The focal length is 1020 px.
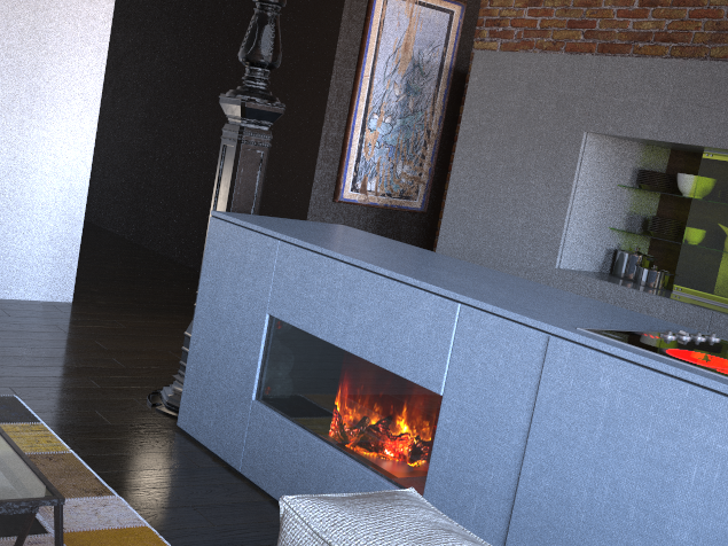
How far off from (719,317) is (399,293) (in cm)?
236

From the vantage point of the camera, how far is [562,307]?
2.74 meters

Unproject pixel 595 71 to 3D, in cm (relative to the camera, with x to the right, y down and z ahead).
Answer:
(118, -103, 530)

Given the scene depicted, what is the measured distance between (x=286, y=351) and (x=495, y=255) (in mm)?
2696

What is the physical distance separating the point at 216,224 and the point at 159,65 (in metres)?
5.11

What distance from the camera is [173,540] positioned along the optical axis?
2818 mm

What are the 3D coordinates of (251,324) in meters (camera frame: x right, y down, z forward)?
(-0.38, 0.17, 3.43)

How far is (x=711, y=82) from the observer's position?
4.78 m

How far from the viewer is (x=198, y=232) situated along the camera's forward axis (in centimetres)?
767

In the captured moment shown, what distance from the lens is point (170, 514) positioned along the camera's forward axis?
299 centimetres

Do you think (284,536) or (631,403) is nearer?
(284,536)

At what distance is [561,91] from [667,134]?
73cm

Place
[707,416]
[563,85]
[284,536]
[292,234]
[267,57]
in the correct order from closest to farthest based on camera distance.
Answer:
[284,536]
[707,416]
[292,234]
[267,57]
[563,85]

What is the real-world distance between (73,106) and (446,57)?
8.57 feet

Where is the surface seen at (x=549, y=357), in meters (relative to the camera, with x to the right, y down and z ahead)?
(0.43, 0.20, 2.39)

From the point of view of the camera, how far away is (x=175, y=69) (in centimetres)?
815

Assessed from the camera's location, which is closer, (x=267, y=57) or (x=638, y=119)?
(x=267, y=57)

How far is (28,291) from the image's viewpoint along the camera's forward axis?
18.1ft

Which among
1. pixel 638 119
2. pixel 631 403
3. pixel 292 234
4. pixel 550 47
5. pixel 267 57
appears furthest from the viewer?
pixel 550 47

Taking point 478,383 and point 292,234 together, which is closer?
point 478,383

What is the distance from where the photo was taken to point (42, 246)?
5.52 m

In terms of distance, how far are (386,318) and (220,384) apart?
0.94m

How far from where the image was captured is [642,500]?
2.17 meters
